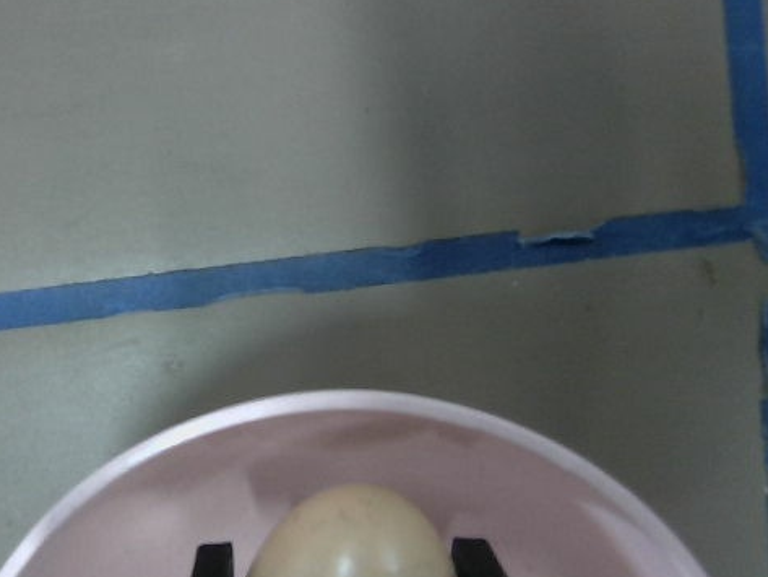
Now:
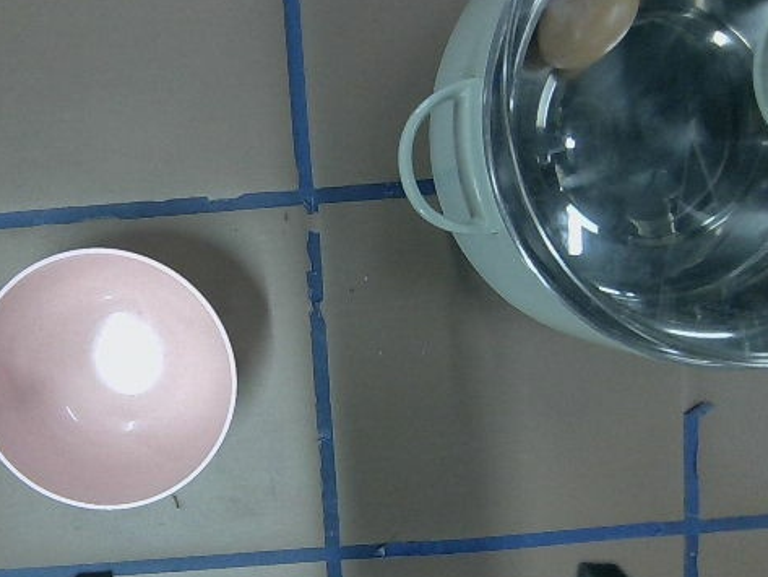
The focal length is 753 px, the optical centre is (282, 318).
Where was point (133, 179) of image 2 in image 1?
[339, 197]
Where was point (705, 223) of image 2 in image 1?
out of view
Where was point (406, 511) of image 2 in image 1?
out of view
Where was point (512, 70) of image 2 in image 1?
out of view
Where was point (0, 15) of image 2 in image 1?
out of view
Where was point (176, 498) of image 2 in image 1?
out of view
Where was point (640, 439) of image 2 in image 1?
out of view
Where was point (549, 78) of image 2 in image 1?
out of view
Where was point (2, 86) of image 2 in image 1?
out of view
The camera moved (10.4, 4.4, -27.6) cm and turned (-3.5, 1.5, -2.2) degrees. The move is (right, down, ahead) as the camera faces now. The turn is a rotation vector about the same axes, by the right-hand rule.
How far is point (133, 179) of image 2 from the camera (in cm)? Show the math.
Match in image 1: (339, 197)
Lens distortion: small
Without the rotation = (339, 197) rotated by (3.5, -1.5, 2.2) degrees = (325, 151)
Disparity in x = 325 - 133 = 192 px
Pixels from centre = 325 - 282 = 43 px
Depth = (focal length · move right - pixels from centre · move ahead) / disparity = (753 · 10.4 - 43 · (-27.6)) / 192 = (7831.2 - (-1186.8)) / 192 = 9018 / 192 = 47.0 cm
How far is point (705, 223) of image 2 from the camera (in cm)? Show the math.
Match in image 1: out of view, so can't triangulate
Depth ≈ 42.3 cm
